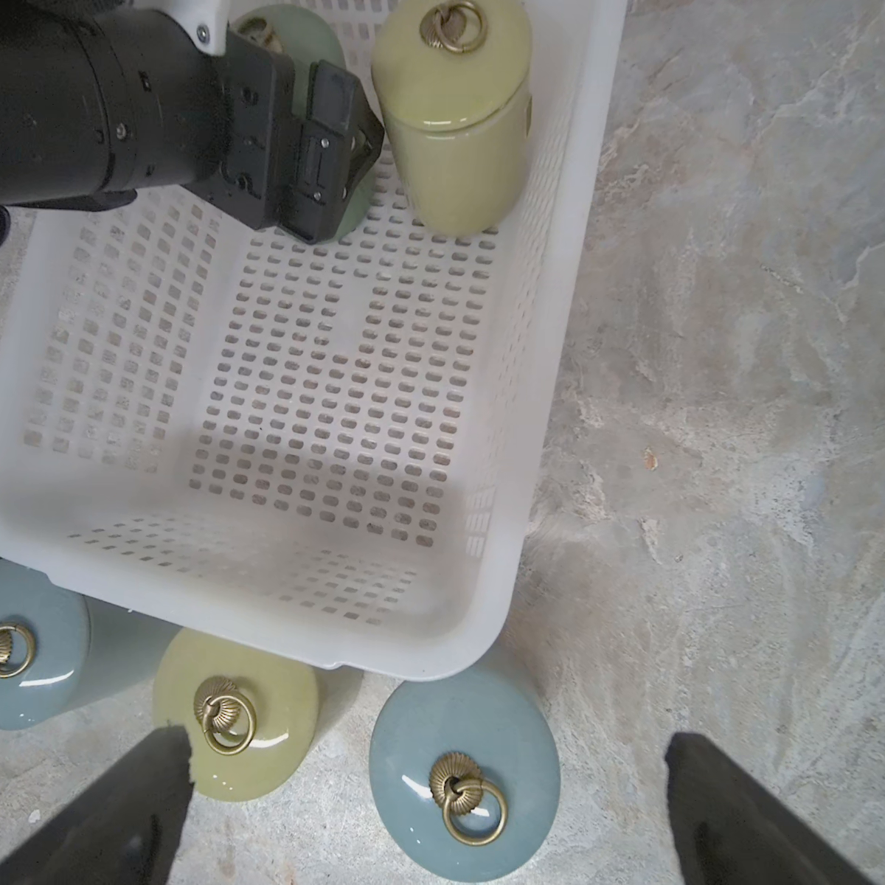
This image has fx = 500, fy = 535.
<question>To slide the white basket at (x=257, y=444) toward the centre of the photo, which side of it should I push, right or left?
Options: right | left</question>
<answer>left</answer>
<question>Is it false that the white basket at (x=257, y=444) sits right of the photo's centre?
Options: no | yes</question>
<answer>yes</answer>
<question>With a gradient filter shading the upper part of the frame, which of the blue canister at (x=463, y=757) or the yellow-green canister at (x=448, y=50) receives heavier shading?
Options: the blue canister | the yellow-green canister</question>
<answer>the yellow-green canister</answer>
